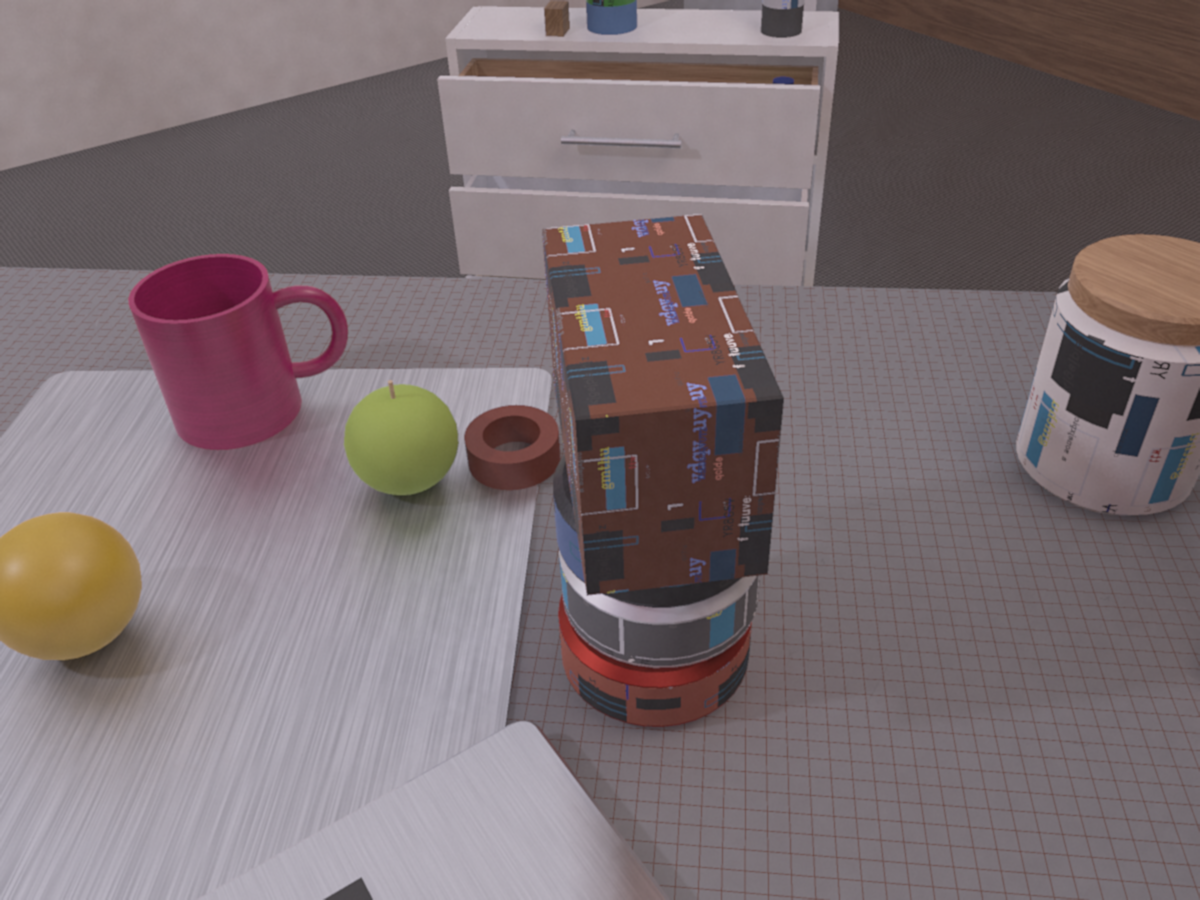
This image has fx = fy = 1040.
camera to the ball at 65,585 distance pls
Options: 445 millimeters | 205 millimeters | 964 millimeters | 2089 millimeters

445 millimeters

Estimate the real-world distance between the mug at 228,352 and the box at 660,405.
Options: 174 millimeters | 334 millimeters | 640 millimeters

334 millimeters

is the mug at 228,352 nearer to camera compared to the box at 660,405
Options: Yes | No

No

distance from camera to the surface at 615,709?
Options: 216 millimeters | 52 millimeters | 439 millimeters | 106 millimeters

439 millimeters

